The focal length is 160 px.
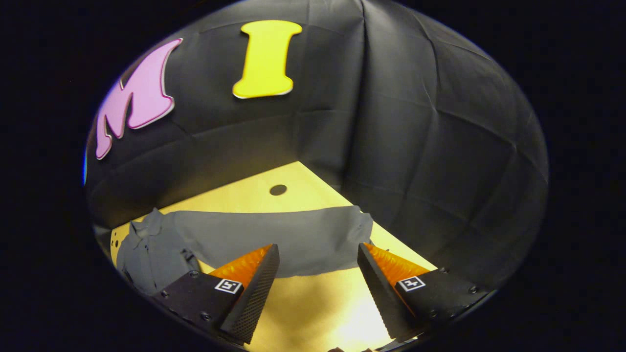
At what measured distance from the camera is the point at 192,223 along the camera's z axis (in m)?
0.317

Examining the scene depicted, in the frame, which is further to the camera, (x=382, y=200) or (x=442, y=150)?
(x=382, y=200)

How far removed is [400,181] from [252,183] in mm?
527

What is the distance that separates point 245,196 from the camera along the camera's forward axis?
1.380ft

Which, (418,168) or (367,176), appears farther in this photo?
(367,176)

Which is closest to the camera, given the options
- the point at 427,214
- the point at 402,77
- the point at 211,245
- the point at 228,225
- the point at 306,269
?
the point at 306,269

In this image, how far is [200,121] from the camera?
29.9 cm

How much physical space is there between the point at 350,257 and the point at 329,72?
0.604m

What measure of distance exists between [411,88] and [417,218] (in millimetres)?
566

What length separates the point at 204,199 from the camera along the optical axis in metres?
0.415

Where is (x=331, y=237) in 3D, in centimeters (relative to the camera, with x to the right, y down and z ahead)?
(3.5, 12.7, 28.7)

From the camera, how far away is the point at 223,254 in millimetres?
242

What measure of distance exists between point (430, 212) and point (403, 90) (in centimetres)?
52.6

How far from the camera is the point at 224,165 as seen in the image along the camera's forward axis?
43.5cm

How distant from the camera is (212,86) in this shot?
0.260m

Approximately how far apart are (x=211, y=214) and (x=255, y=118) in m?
0.330

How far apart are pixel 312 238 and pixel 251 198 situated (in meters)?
0.229

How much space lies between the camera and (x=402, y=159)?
497mm

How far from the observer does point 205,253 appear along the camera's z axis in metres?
0.240

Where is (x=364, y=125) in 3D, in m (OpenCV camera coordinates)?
(0.188, -0.234, 0.537)

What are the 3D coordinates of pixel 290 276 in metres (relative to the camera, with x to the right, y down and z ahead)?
(-0.039, 0.184, 0.215)

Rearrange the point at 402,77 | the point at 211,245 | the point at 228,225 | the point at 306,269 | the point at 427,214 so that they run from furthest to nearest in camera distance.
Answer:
1. the point at 427,214
2. the point at 402,77
3. the point at 228,225
4. the point at 211,245
5. the point at 306,269

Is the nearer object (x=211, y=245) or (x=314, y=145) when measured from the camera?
(x=211, y=245)
